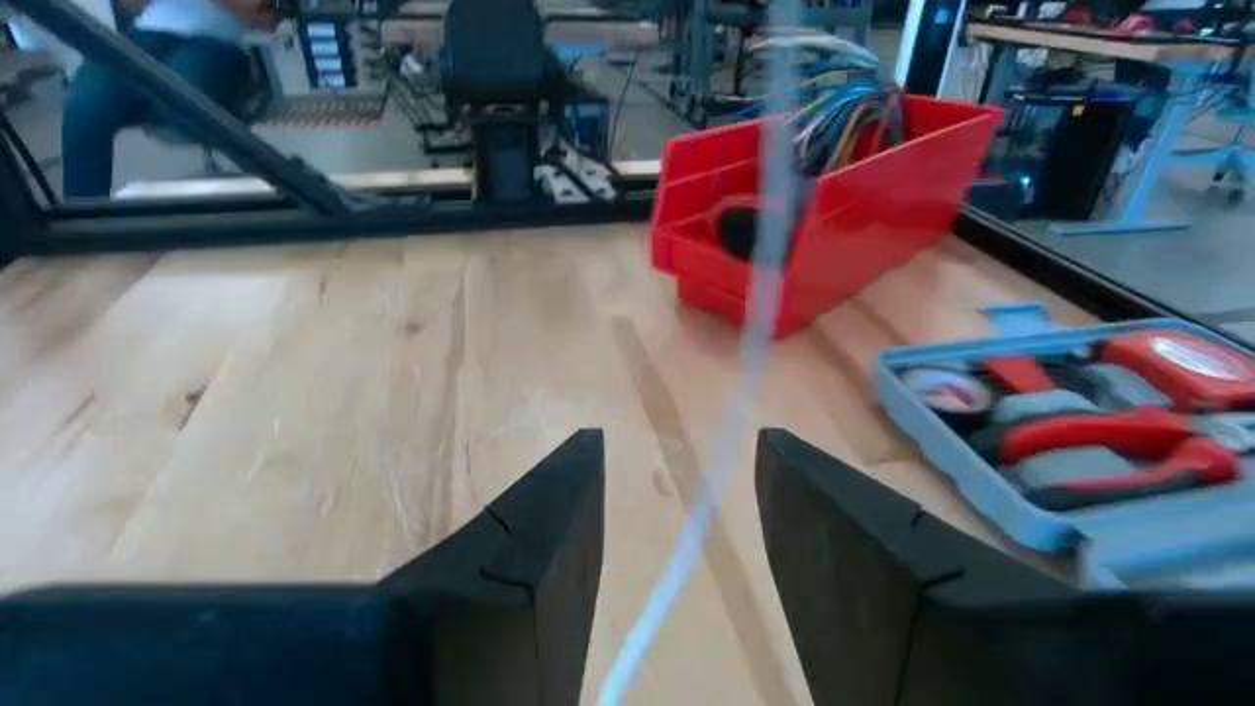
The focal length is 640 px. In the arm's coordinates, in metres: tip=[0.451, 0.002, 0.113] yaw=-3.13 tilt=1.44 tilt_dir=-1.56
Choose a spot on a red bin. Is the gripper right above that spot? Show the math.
Red bin: at (883, 208)
Where the gripper would land: below the picture
Error right in the picture: about 0.143 m
Error up in the picture: about 0.294 m
Picture right, in the arm's axes = (cos(yaw), sin(yaw)) = (cos(-3.13), sin(-3.13)) = (-1.000, -0.012)
Picture up, in the arm's axes = (-sin(yaw), cos(yaw)) = (0.012, -1.000)
Move = error right * picture right + error up * picture up = 0.143 * (-1.000, -0.012) + 0.294 * (0.012, -1.000) = (-0.139, -0.296) m
Target = tip + move = (0.451, 0.002) + (-0.139, -0.296) = (0.312, -0.294) m
Length of the move = sqrt((-0.139)^2 + (-0.296)^2) = 0.327 m
Lined up (within 0.02 m)? 0.327 >= 0.02, so no
